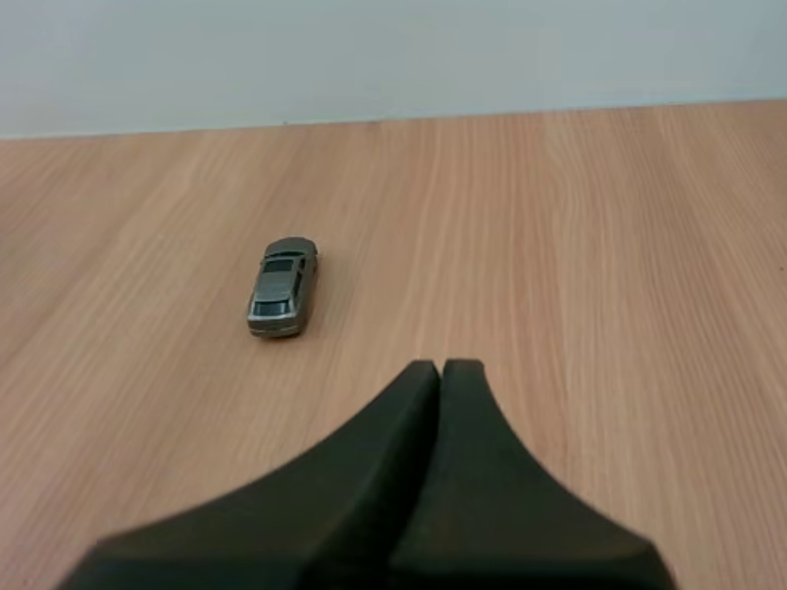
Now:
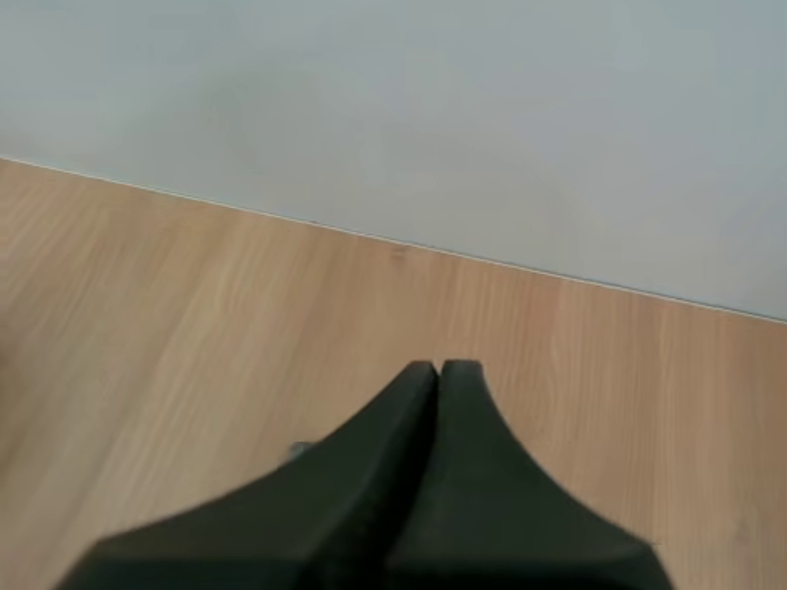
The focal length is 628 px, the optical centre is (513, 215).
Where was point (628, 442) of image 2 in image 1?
[655, 196]
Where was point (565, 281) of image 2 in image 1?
[547, 115]
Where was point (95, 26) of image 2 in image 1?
out of view
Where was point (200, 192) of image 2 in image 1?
[161, 121]
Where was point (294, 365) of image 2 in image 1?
[271, 213]
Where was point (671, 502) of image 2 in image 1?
[723, 226]
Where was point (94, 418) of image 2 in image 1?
[43, 287]
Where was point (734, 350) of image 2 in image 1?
[741, 122]
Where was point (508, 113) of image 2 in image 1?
out of view
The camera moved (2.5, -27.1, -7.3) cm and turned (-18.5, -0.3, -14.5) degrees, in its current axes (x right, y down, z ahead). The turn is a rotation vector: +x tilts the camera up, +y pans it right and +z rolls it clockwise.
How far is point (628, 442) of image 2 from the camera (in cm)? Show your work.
Same point in image 1: (655, 196)
Lens distortion: small
Corrected for the turn = (655, 196) rotated by (18.5, 0.3, 14.5) degrees = (693, 26)
Disparity in y = 26 - 442 = -416 px
Pixels from centre = 26 - 215 = -189 px
Depth = (focal length * move down - pixels from centre * move ahead) / disparity = (628 * (-27.1) - (-189) * (-7.3)) / (-416) = (-17018.8 - 1379.7) / (-416) = -18398.5 / (-416) = 44.2 cm
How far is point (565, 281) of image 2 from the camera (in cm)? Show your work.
Same point in image 1: (547, 115)
Lens distortion: small
Corrected for the turn = (547, 115) rotated by (18.5, 0.3, 14.5) degrees = (608, -96)
Disparity in y = -96 - 281 = -377 px
Pixels from centre = -96 - 215 = -311 px
Depth = (focal length * move down - pixels from centre * move ahead) / disparity = (628 * (-27.1) - (-311) * (-7.3)) / (-377) = (-17018.8 - 2270.3) / (-377) = -19289.1 / (-377) = 51.2 cm
